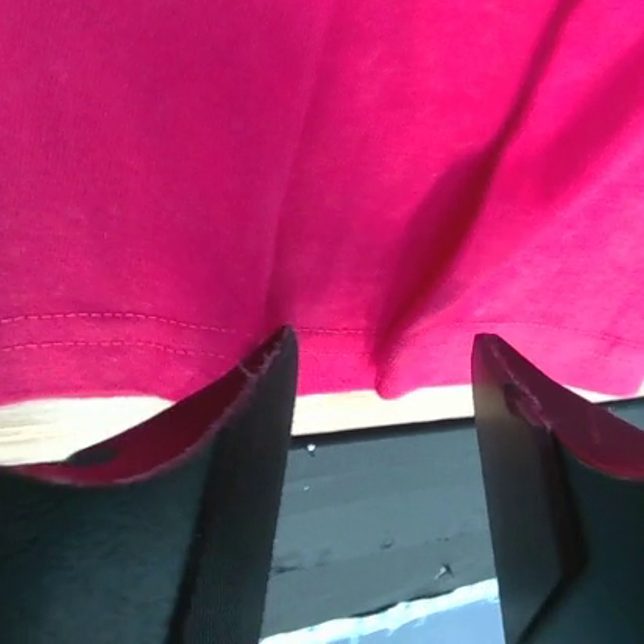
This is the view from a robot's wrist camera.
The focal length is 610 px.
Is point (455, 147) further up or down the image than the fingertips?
up
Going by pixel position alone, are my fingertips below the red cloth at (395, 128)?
yes
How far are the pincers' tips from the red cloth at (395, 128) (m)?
around 0.052 m
